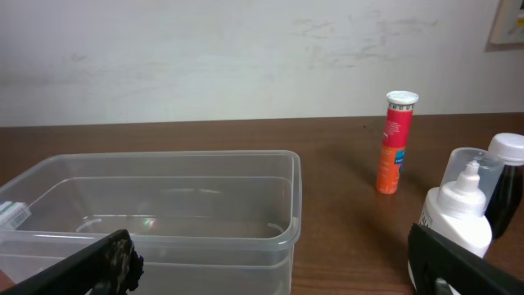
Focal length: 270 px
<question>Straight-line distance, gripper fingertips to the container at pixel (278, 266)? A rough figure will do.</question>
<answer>0.13 m.</answer>
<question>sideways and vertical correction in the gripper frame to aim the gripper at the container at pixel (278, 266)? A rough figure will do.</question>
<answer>Right 0.01 m and down 0.10 m.</answer>
